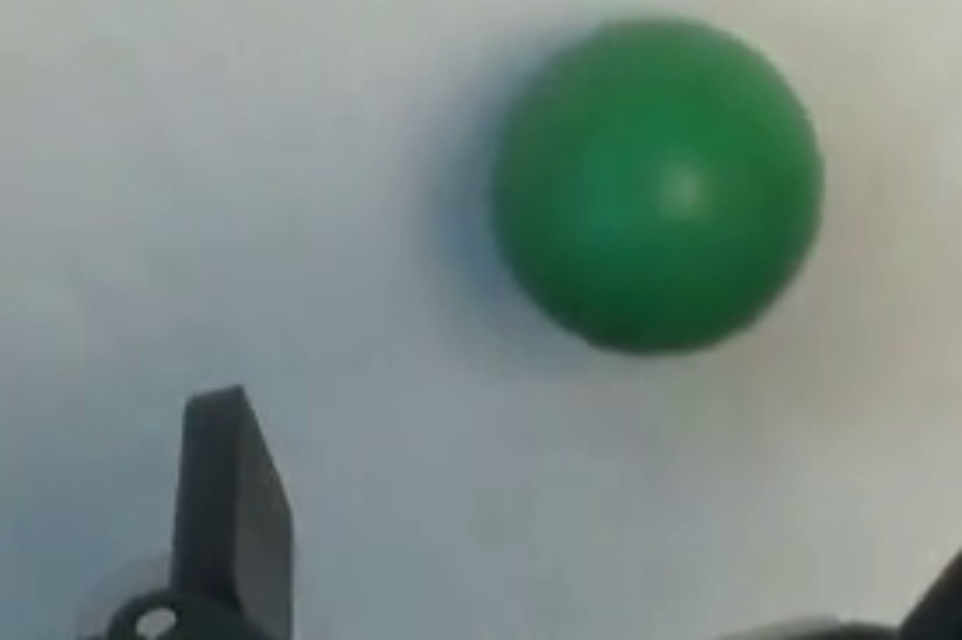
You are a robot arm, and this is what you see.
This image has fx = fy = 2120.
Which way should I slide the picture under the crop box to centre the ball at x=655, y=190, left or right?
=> left
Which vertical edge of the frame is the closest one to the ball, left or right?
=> right
